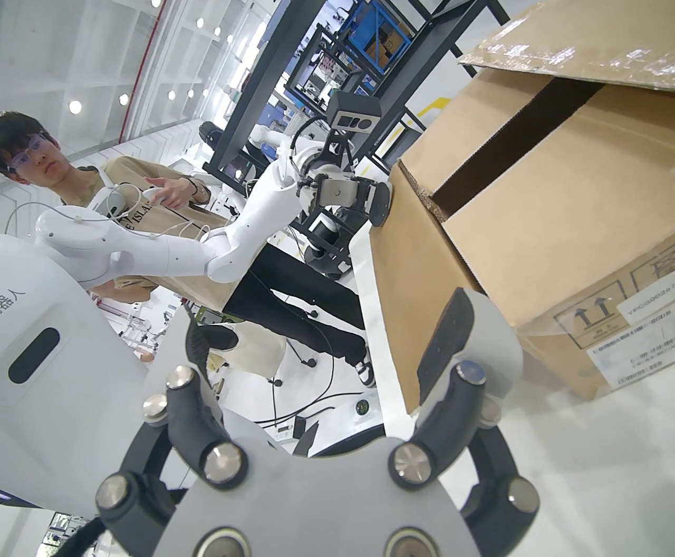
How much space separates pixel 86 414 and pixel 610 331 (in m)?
0.48

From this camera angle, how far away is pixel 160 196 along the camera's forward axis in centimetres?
81.2

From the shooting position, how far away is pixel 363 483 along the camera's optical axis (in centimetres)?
5.5

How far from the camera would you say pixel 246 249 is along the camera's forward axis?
1.880 ft

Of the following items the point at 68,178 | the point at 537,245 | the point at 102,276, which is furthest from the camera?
the point at 68,178

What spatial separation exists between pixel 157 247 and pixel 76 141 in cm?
484.5

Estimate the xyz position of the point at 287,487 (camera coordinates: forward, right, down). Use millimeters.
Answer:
(54, -10, 45)

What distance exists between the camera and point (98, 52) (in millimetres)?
2907

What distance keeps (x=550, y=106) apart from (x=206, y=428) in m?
0.33

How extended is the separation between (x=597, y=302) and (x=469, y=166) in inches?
6.96

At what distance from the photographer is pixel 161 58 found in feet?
11.81

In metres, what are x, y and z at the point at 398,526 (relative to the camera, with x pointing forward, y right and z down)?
(0.050, 0.014, 0.050)

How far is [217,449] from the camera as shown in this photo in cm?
5.8

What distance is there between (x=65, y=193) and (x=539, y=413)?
1.27 metres

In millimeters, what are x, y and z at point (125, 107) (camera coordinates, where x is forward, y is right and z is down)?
(3810, -3325, -2762)

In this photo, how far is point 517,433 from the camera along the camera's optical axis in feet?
0.79

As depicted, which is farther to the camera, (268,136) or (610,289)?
(268,136)

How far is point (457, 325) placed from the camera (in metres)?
0.09

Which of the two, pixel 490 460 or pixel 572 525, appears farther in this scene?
pixel 572 525

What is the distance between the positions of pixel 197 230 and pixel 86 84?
4.36 meters

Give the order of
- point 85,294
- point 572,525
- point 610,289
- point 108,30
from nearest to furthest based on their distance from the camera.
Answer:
point 610,289 < point 572,525 < point 85,294 < point 108,30

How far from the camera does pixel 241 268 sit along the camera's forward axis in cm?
60.2

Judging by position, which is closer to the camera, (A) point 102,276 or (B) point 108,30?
(A) point 102,276
